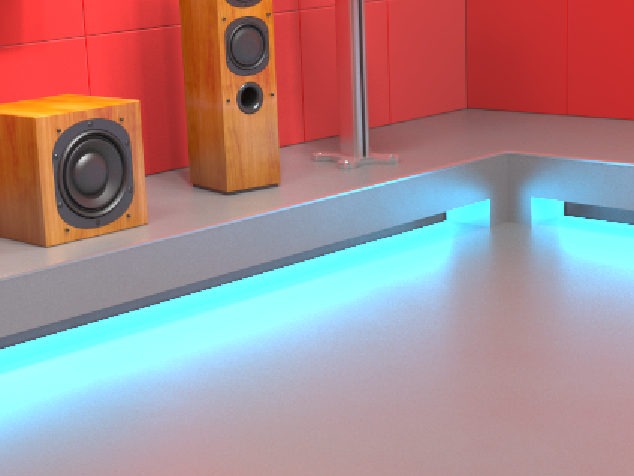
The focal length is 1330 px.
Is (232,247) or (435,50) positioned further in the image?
(435,50)

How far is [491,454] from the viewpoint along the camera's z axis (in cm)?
274

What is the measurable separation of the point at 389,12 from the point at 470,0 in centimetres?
49

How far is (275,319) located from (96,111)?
0.76 metres

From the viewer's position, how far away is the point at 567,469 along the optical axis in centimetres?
265

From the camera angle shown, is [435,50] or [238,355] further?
[435,50]

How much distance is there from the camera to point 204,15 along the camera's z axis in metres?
4.10

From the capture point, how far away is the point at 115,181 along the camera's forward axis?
3710 mm

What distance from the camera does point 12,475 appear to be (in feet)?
8.80

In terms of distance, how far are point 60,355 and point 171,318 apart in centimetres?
41

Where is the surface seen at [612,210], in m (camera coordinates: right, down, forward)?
(1.01, -0.10, 4.71)

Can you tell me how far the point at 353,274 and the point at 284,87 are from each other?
1.11 m

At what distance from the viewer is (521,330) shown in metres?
3.54

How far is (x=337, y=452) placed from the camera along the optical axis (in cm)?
276

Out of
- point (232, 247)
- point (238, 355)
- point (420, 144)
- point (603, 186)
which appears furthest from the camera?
point (420, 144)

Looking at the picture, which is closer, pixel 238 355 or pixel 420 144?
pixel 238 355

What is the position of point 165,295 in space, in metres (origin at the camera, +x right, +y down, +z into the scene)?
(-0.45, 0.17, 3.93)

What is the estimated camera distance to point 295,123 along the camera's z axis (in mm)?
5067

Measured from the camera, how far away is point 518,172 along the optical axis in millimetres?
4706

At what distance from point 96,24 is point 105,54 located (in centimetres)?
10

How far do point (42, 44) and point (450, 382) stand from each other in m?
1.84

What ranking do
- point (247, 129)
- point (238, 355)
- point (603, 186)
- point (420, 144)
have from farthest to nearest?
point (420, 144)
point (603, 186)
point (247, 129)
point (238, 355)

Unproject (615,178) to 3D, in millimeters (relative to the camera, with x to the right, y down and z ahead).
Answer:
(965, -192, 4447)
